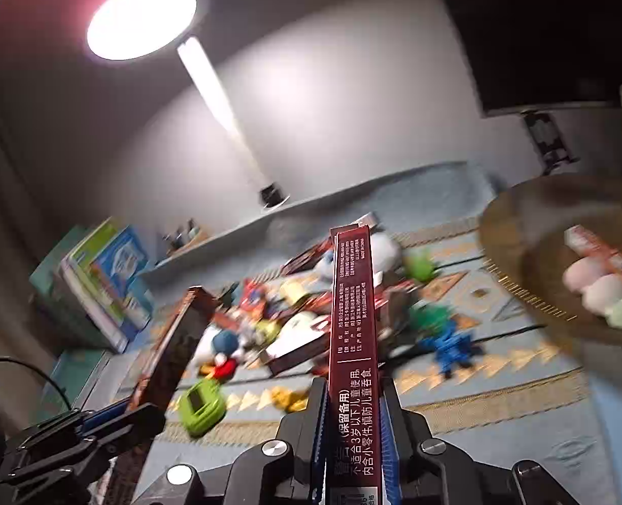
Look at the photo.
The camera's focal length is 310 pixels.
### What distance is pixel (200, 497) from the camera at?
Maybe 5.4cm.

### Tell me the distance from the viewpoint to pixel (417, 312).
I'd estimate 29.2cm.

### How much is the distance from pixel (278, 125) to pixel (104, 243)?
It comes to 49.3cm.

